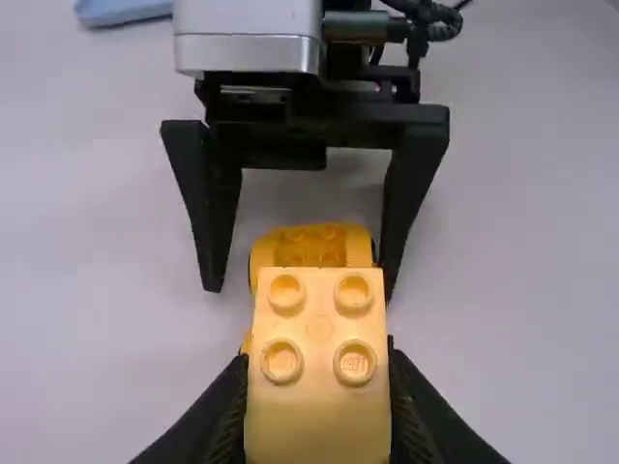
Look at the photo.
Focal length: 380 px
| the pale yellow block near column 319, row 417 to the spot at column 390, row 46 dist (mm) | 309 |
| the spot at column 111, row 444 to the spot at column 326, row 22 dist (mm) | 186 |
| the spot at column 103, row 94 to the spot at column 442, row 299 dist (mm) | 319 |
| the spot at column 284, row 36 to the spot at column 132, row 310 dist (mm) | 162 |
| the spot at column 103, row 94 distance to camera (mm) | 321 |
